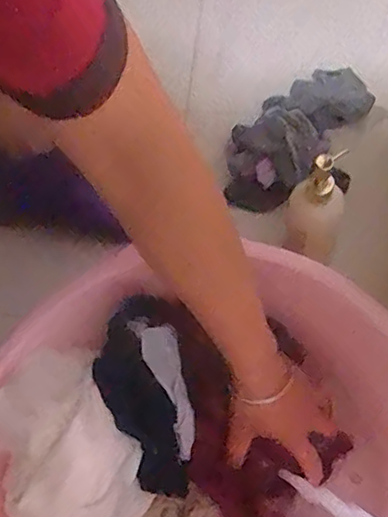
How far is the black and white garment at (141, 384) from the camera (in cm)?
48.2
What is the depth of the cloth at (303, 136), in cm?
68.9
